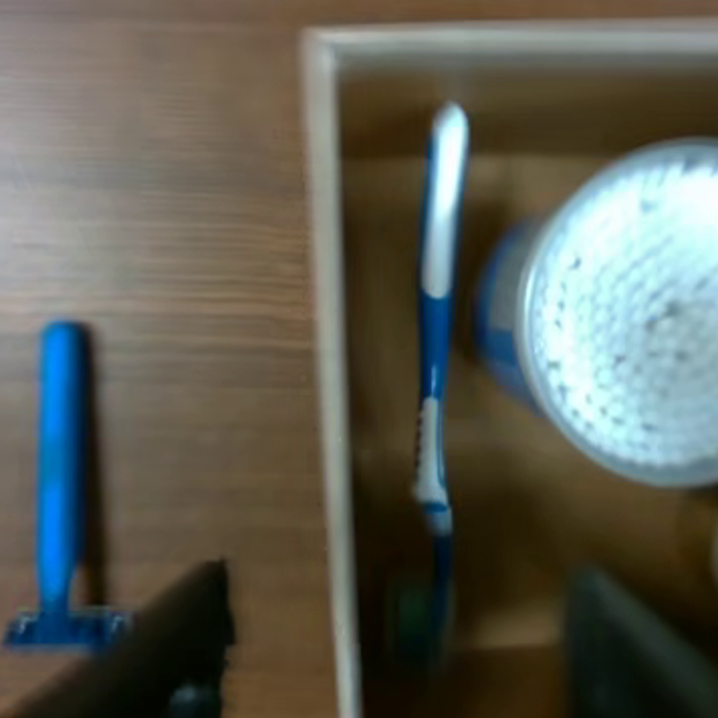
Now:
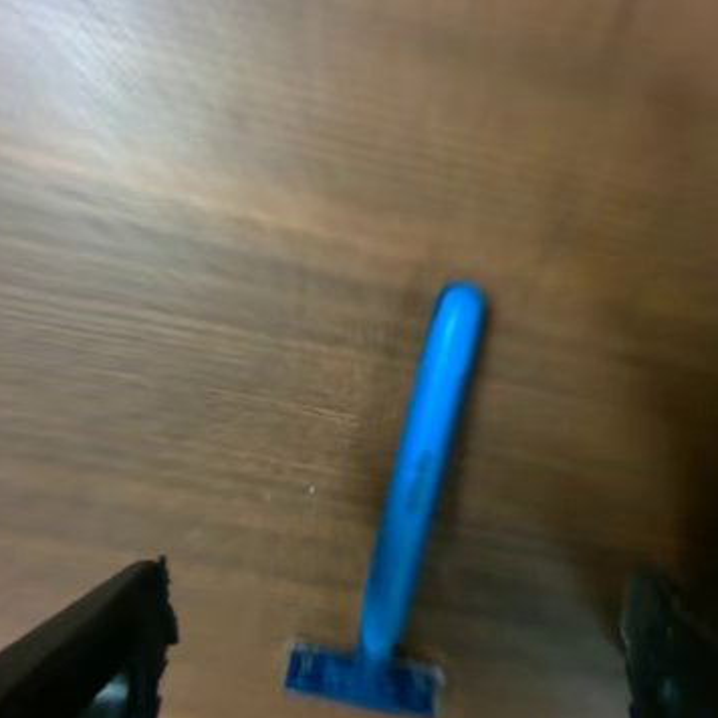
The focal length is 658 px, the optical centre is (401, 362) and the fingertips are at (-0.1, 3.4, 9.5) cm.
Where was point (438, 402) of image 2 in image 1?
[56, 400]
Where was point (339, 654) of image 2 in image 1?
[38, 613]
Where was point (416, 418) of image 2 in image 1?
[45, 415]
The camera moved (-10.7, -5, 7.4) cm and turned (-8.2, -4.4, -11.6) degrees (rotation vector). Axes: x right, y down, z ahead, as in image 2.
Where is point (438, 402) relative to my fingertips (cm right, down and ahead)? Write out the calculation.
Same point in image 1: (56, 400)
Lens distortion: small
With the camera's turn undone = (56, 400) rotated by (8.2, 4.4, 11.6) degrees = (124, 243)
Parallax in x = 124 - 438 = -314 px
Pixels from centre = 124 - 401 = -277 px
Depth = (focal length * move right - pixels from centre * move ahead) / parallax = (658 * (-10.7) - (-277) * 7.4) / (-314) = (-7040.6 - (-2049.8)) / (-314) = -4990.8 / (-314) = 15.9 cm
Right of the camera = (x - centre x) * depth / focal length = (438 - 401) * 15.9 / 658 = 0.9 cm
Down from the camera = (y - centre y) * depth / focal length = (402 - 362) * 15.9 / 658 = 1.0 cm
From the fingertips = (right, down, depth) - fingertips = (0.9, 1.0, 15.9) - (-0.1, 3.4, 9.5) = (1.0, -2.4, 6.4) cm
Between the fingers? no
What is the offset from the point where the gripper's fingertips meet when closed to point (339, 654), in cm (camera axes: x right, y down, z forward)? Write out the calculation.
Same point in image 1: (38, 613)
Lens distortion: small
With the camera's turn undone = (38, 613) rotated by (8.2, 4.4, 11.6) degrees = (82, 437)
Parallax in x = 82 - 339 = -257 px
Pixels from centre = 82 - 401 = -319 px
Depth = (focal length * move right - pixels from centre * move ahead) / parallax = (658 * (-10.7) - (-319) * 7.4) / (-257) = (-7040.6 - (-2360.6)) / (-257) = -4680 / (-257) = 18.2 cm
Right of the camera = (x - centre x) * depth / focal length = (339 - 401) * 18.2 / 658 = -1.7 cm
Down from the camera = (y - centre y) * depth / focal length = (654 - 362) * 18.2 / 658 = 8.1 cm
From the fingertips = (right, down, depth) - fingertips = (-1.7, 8.1, 18.2) - (-0.1, 3.4, 9.5) = (-1.6, 4.7, 8.7) cm
Between the fingers? no
